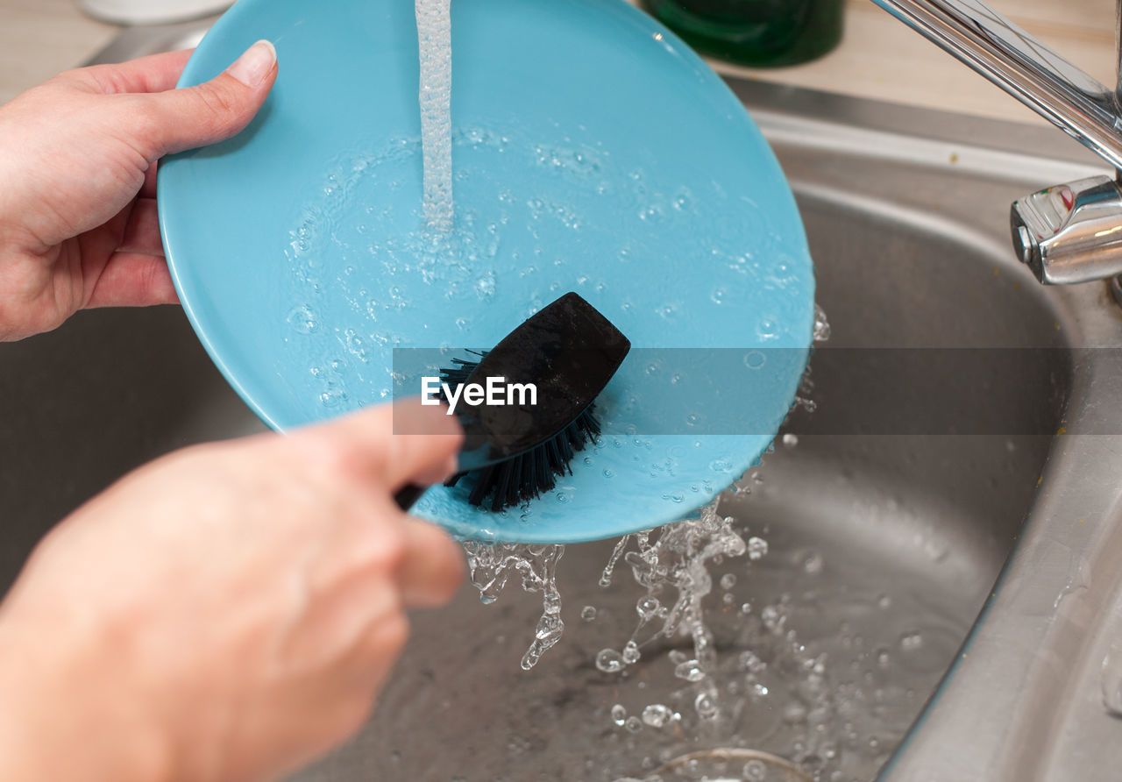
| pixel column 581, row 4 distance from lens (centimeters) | 48.9 |
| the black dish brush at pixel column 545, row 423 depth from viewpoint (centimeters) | 39.8 |
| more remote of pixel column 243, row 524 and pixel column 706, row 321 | pixel column 706, row 321 |
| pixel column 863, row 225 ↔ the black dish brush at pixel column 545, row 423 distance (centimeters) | 26.4 |
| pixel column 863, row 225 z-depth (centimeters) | 59.4 |
